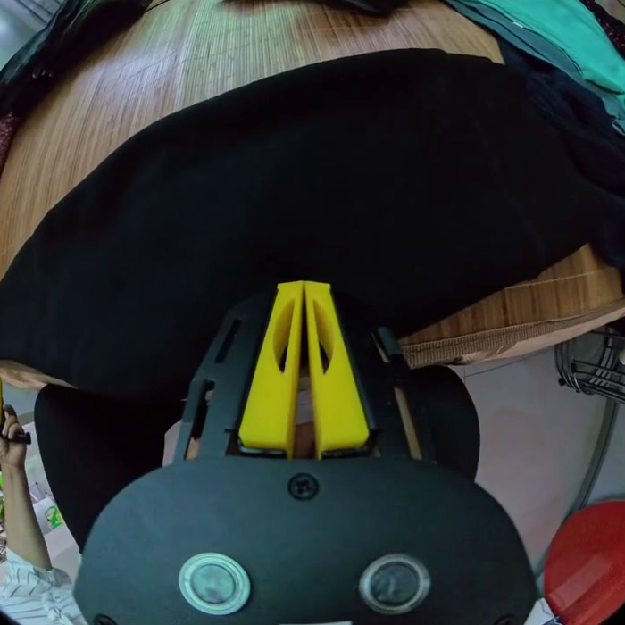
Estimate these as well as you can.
Measure the black pants @ x=308, y=193 to pixel x=515, y=392, straight line. In cm, please.
118.2 cm
Measure pixel x=376, y=134 to pixel x=396, y=273, straight line. In cm, please.
13.7 cm
Measure pixel x=250, y=156 to pixel x=122, y=194, straight line. In cm, please.
16.1 cm
Measure pixel x=404, y=307 to pixel x=287, y=139, straight line. In cm, please.
19.0 cm
What's the distance to pixel x=404, y=307 from the camera position, in cm?
18.4 cm
